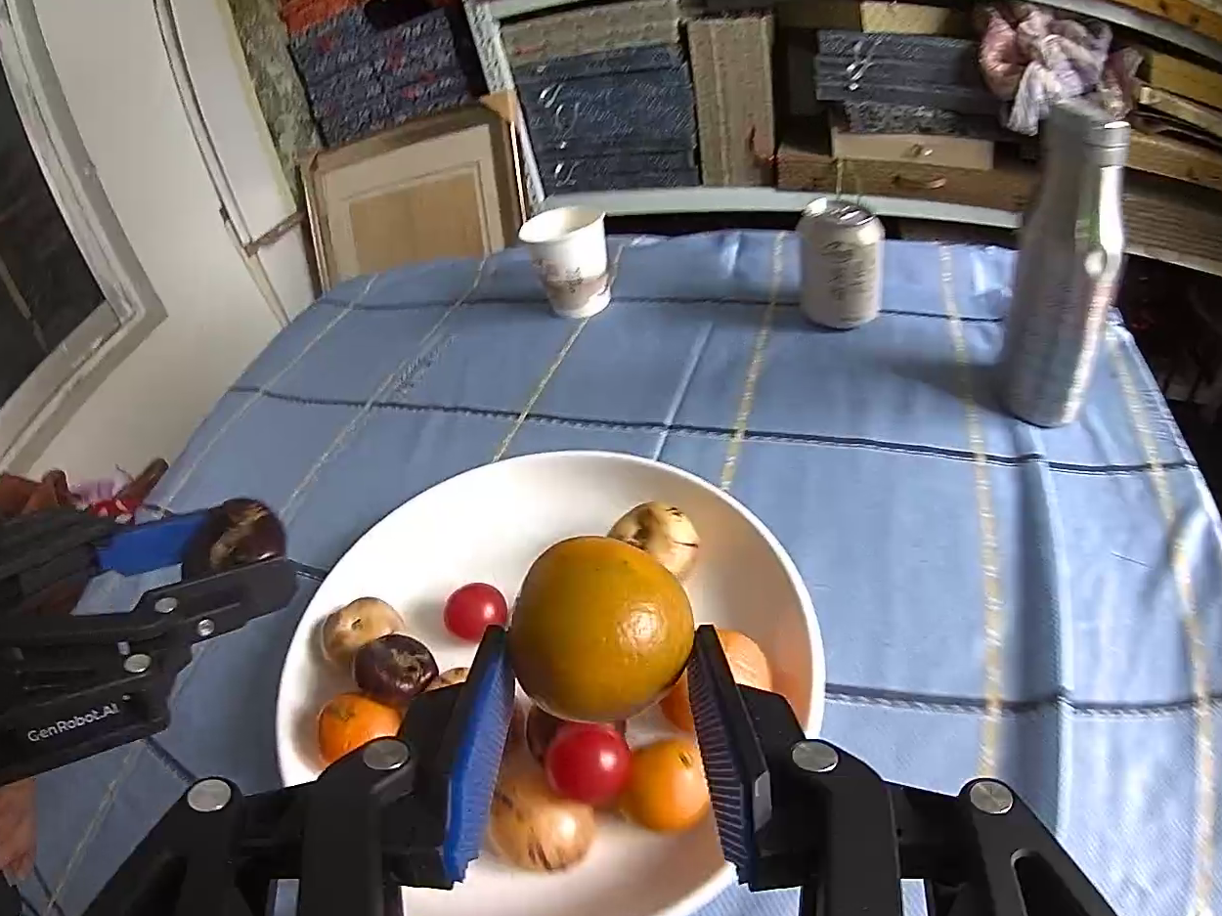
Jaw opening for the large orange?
3.5 cm
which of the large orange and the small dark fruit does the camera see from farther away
The small dark fruit
